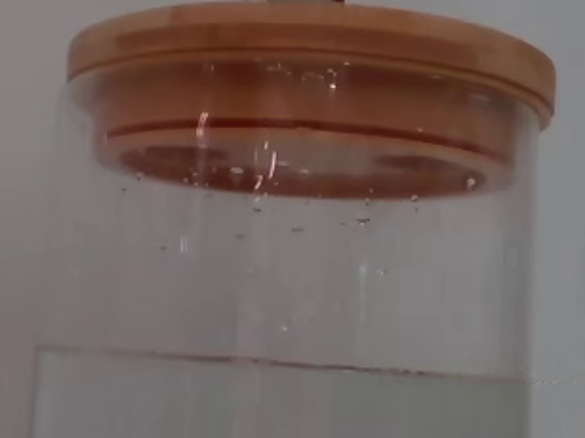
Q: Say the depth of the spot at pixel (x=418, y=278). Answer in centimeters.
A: Its depth is about 30.4 cm.
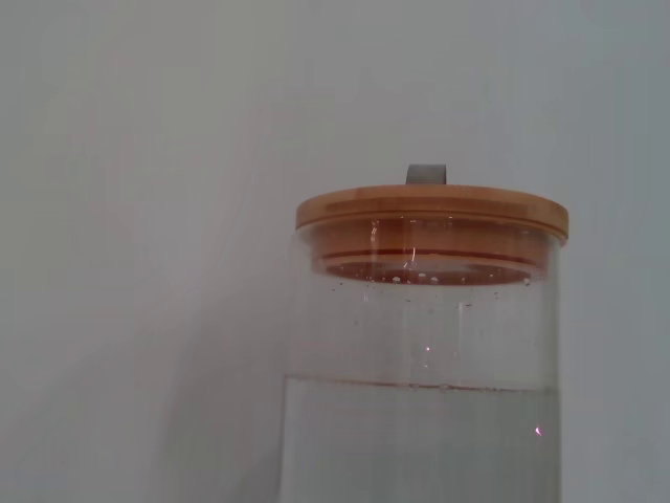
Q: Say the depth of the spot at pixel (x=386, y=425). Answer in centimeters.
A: Its depth is about 28.3 cm.
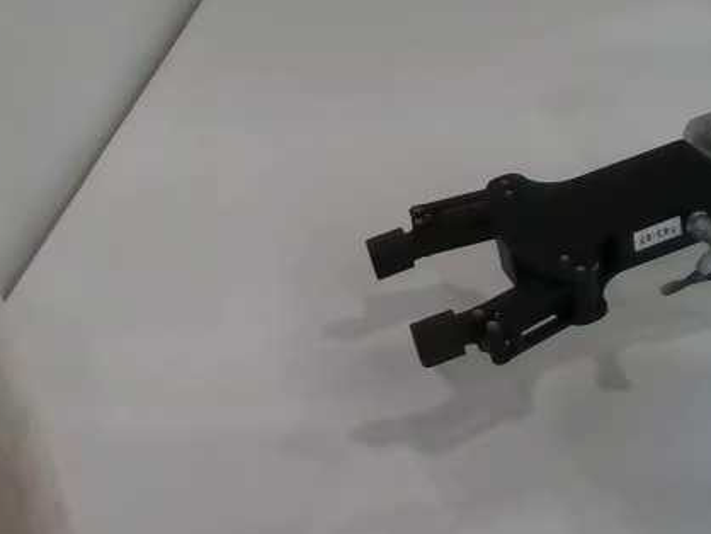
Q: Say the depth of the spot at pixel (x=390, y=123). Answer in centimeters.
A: Its depth is about 60.2 cm.
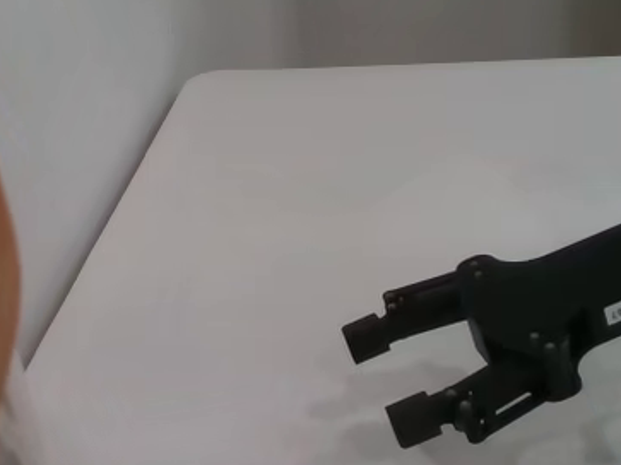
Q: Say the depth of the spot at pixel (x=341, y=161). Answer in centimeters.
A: Its depth is about 67.6 cm.
